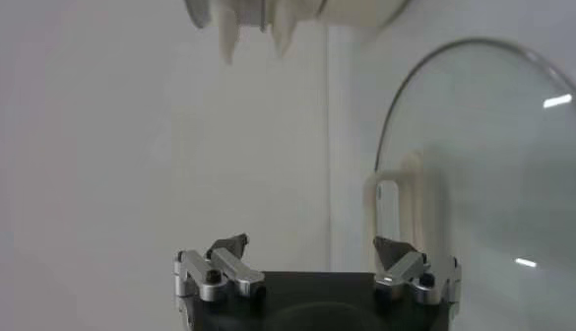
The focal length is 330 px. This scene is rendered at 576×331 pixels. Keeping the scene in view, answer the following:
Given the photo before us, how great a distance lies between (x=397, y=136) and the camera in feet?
1.143

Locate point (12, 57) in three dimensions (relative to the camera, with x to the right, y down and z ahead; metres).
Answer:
(-0.499, -0.195, 0.597)

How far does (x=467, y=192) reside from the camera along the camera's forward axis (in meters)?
0.241

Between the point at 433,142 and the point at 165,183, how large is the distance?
513 millimetres

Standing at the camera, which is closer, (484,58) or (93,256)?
(484,58)

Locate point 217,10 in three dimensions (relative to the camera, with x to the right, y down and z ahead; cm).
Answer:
(-6.3, -13.7, 28.7)

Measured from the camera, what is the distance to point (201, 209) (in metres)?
0.644

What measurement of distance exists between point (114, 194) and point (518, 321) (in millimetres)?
645

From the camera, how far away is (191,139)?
63.8cm

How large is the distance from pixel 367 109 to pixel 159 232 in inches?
18.15

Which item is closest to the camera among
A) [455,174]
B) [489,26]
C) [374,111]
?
[489,26]

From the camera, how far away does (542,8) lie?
0.178 metres

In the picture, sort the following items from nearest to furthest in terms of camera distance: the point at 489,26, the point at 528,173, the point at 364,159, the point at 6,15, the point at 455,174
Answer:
1. the point at 528,173
2. the point at 489,26
3. the point at 455,174
4. the point at 364,159
5. the point at 6,15

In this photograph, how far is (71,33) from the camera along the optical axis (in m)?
0.606

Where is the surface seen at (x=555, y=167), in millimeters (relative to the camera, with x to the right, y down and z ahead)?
(148, 1, 172)

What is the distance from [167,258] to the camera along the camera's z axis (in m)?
0.642

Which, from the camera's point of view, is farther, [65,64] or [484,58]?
[65,64]

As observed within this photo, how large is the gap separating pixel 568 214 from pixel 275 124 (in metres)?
0.525

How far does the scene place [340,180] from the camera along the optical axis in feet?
1.911

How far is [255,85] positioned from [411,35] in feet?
1.242

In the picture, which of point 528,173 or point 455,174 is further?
point 455,174

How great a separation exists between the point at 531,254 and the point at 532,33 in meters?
0.132

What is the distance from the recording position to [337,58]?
1.874 ft
